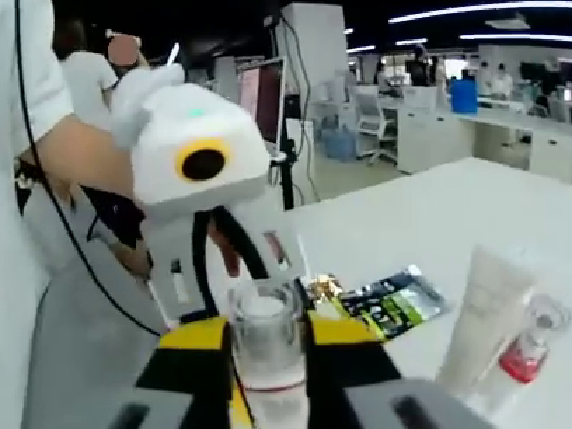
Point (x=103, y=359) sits 0.24 m from the camera.
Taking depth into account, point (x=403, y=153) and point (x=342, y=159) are 0.94 m apart.
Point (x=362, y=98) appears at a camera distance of 3.38 m.
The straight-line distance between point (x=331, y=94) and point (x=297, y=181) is 2.34 m.
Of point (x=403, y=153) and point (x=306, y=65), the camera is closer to point (x=403, y=153).
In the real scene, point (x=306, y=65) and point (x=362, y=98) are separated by 1.38 m, point to point.
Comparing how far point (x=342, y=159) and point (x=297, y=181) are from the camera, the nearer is point (x=297, y=181).
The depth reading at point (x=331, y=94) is 4.05 m.
